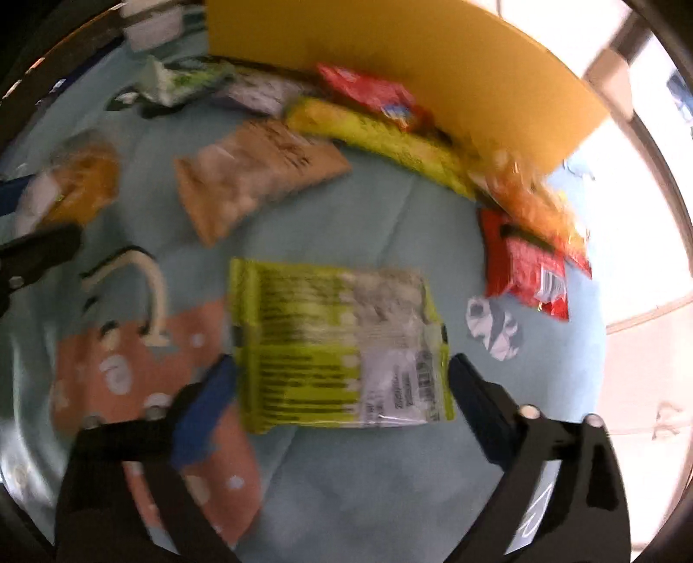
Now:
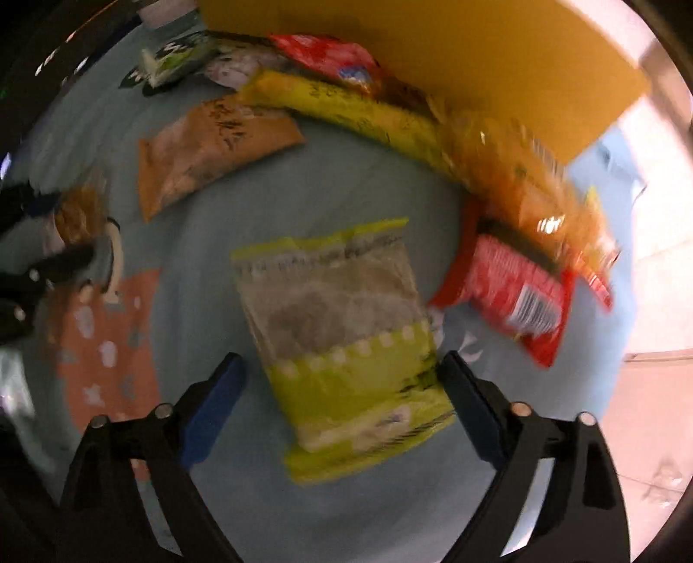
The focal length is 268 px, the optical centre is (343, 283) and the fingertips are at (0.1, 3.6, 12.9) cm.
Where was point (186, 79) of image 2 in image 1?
[197, 102]
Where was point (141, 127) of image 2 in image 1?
[158, 148]
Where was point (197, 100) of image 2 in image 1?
[232, 122]
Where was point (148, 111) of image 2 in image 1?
[156, 133]
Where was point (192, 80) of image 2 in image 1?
[205, 104]
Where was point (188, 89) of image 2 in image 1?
[204, 112]
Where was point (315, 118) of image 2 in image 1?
[358, 148]
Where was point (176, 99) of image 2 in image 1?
[193, 122]
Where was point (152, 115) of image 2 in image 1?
[168, 136]
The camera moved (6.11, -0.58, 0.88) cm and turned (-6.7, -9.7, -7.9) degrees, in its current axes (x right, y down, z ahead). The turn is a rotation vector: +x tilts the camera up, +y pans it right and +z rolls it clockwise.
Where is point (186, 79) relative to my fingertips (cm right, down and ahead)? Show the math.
In image 1: (197, 102)
Lens distortion: too large to triangulate
Estimated depth ≈ 14.6 cm
Right of the camera ≈ -13.4 cm
Down from the camera ≈ -17.4 cm
Offset = (right, down, depth) − fingertips = (-13.4, -17.4, 14.6) − (0.1, 3.6, 12.9) = (-13.5, -21.0, 1.7) cm
Would closing now pinch that exact spot? no
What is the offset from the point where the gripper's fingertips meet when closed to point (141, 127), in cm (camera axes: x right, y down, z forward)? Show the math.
In image 1: (158, 148)
Lens distortion: too large to triangulate
Estimated depth ≈ 13.5 cm
Right of the camera ≈ -15.7 cm
Down from the camera ≈ -12.1 cm
Offset = (right, down, depth) − fingertips = (-15.7, -12.1, 13.5) − (0.1, 3.6, 12.9) = (-15.8, -15.7, 0.6) cm
Would closing now pinch that exact spot? no
